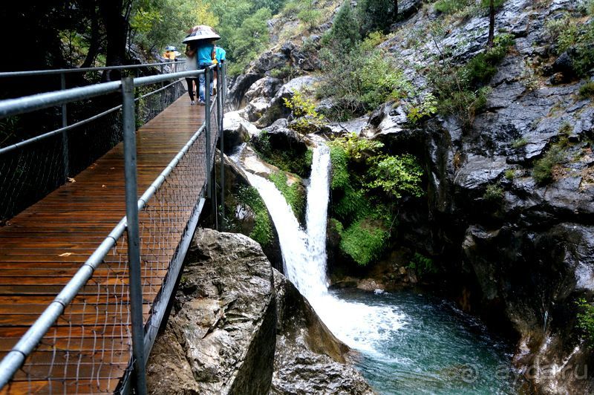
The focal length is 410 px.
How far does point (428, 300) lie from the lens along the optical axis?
34.4 feet

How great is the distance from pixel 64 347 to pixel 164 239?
50.4 inches

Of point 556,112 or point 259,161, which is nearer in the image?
point 556,112

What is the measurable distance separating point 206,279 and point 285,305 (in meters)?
2.11

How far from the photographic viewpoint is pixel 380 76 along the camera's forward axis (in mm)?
14938

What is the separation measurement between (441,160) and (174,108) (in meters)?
7.04

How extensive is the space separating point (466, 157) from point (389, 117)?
3079mm

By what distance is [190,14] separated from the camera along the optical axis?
83.4ft

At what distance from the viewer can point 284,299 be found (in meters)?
6.31

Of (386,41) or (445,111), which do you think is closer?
(445,111)

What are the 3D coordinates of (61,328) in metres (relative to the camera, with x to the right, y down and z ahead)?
(-1.29, 0.72, 2.25)

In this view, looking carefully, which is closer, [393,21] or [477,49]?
[477,49]

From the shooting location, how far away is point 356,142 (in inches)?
486

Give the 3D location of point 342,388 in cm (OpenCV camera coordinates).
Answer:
(60, 252, 542)

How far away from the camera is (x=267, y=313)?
4410 mm

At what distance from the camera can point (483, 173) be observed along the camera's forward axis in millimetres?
9266

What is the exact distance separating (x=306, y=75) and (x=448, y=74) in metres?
11.9

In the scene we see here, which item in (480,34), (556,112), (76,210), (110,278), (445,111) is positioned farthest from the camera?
(480,34)

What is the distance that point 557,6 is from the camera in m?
12.3

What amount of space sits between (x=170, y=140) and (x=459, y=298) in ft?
25.7

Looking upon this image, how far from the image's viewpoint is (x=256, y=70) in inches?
1112

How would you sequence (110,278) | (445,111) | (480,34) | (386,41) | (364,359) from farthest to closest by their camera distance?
(386,41) → (480,34) → (445,111) → (364,359) → (110,278)

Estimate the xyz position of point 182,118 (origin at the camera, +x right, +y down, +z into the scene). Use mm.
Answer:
(-2455, -1692, 8789)
